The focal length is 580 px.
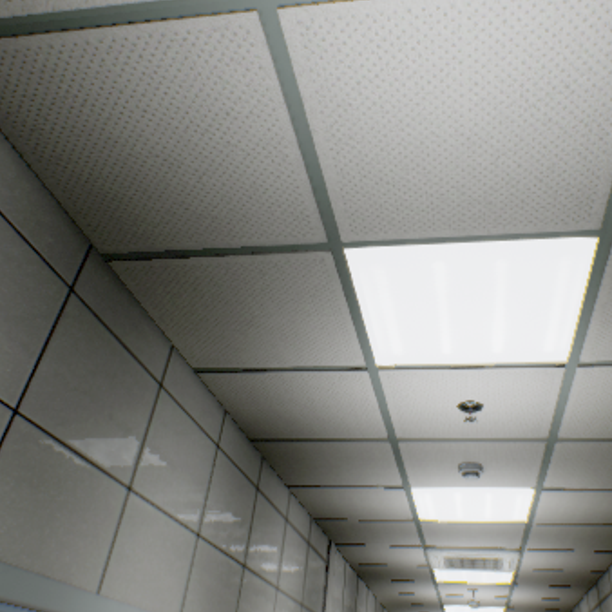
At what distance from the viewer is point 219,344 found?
9.87 feet

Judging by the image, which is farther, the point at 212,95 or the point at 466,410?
the point at 466,410

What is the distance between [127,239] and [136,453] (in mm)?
1003

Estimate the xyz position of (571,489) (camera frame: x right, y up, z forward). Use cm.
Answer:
(203, -138, 435)

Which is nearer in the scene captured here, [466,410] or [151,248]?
[151,248]

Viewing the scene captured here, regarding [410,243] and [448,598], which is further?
[448,598]

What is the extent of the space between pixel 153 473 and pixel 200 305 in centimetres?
84

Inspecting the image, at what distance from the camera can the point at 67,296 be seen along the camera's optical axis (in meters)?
2.30

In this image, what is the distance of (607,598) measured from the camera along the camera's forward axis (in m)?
6.63

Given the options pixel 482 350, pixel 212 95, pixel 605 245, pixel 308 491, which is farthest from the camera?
pixel 308 491

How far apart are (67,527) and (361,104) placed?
6.08 feet

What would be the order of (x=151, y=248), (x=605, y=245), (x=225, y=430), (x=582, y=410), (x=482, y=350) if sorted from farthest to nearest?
(x=225, y=430)
(x=582, y=410)
(x=482, y=350)
(x=151, y=248)
(x=605, y=245)

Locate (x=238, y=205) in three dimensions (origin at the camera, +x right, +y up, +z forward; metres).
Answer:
(-0.24, 0.37, 2.11)

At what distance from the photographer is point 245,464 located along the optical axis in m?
4.07

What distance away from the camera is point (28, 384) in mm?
2115

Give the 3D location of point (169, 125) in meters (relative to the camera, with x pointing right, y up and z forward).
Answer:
(-0.42, 0.57, 1.83)

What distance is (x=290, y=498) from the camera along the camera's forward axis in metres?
5.06

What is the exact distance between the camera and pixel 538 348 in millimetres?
2691

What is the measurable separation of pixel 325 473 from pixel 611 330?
2.65 m

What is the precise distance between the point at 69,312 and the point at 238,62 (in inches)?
47.9

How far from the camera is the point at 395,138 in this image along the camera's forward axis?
1744 mm

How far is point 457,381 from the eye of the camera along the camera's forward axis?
10.0 ft

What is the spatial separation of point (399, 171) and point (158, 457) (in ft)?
6.17
